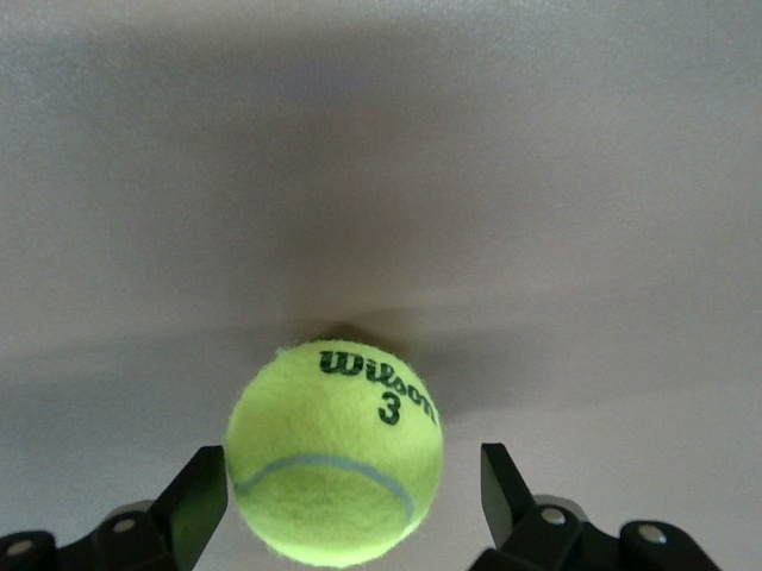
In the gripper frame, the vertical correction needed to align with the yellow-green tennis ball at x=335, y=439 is 2 cm up.
